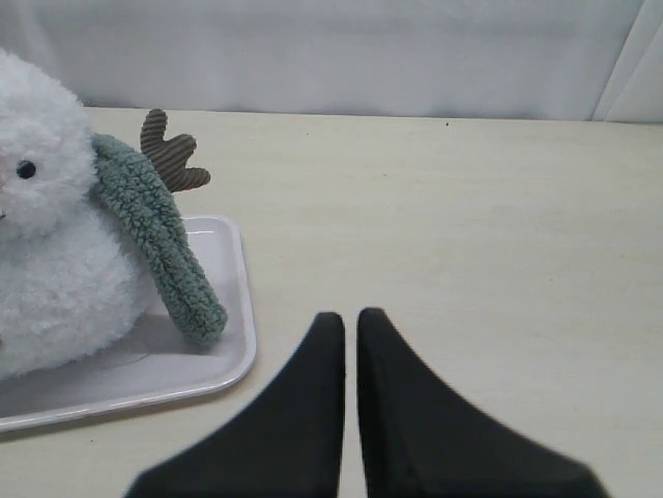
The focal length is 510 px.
- Can you tell how much farther the camera is from the spot at (x=552, y=26) than from the spot at (x=390, y=457)?
- around 23.1 inches
- What depth would a depth sensor at the camera report for the spot at (x=95, y=451)?
- around 12.0 inches
- Need depth of the spot at (x=167, y=61) from the camera.
- around 28.0 inches
- I need the actual distance from the spot at (x=194, y=280) to the spot at (x=95, y=451), not the on-screen one.
- around 4.5 inches
- Which is further into the scene, the spot at (x=384, y=399) or the spot at (x=295, y=24)?
- the spot at (x=295, y=24)
- Given 16 inches, is the spot at (x=194, y=280) nearer the camera than that? True or false?
- true
- Using depth, how far is the spot at (x=390, y=457) from the spot at (x=295, y=24)?
- around 26.6 inches
- I'd like to know the distance between the spot at (x=384, y=399) and the spot at (x=552, y=26).
- around 27.3 inches
